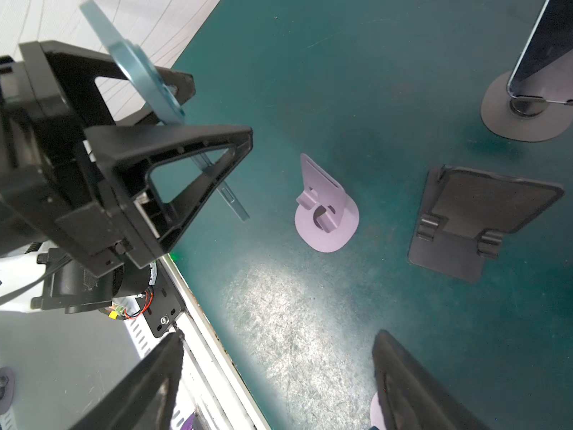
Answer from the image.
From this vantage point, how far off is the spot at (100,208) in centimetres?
Roughly 9.4 centimetres
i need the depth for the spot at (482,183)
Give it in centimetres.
Roughly 18.7 centimetres
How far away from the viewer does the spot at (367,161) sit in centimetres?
Roughly 33.0 centimetres
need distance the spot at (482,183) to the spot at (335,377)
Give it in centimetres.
Roughly 25.3 centimetres
